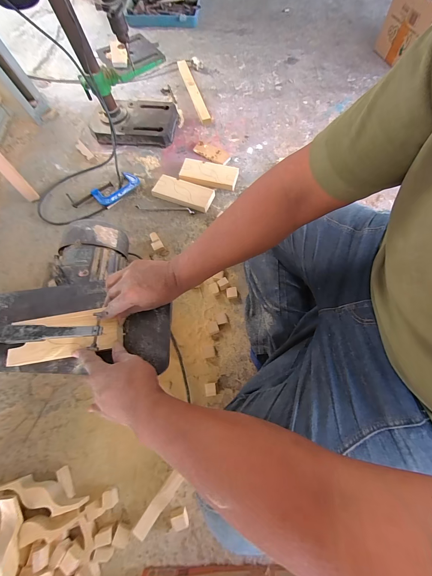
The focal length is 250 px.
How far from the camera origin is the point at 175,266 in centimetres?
42.7

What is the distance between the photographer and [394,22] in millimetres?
738

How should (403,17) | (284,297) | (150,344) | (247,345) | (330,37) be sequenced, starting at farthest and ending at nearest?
(330,37) > (403,17) > (247,345) > (284,297) > (150,344)

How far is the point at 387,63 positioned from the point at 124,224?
3.826 ft

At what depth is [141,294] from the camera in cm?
40.2

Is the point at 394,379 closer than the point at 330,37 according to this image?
Yes

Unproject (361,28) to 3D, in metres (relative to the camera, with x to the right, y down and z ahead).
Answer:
(0.619, -1.105, 0.899)

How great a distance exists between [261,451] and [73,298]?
0.420m

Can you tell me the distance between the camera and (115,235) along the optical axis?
0.587 m

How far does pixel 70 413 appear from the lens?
59.4 centimetres

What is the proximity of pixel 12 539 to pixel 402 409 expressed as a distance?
0.638m

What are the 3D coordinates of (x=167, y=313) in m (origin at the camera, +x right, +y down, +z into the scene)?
(-0.084, 0.043, 0.471)

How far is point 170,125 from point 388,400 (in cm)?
96.4

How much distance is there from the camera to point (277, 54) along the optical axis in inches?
36.03

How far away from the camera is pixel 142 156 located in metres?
0.826

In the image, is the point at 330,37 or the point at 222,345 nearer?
the point at 222,345

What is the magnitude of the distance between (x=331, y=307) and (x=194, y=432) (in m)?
0.272

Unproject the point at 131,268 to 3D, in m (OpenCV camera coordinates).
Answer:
(-0.135, -0.035, 0.418)

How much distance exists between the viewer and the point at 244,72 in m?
0.921

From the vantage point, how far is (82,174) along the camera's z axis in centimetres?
81.5

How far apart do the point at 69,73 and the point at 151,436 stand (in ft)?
4.393

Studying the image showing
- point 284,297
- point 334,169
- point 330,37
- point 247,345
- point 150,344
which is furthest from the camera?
point 330,37
